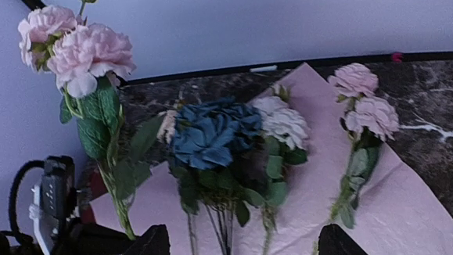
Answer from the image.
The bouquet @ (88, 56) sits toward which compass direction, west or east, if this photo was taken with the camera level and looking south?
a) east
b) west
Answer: a
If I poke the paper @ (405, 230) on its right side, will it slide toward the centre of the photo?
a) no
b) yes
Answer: b
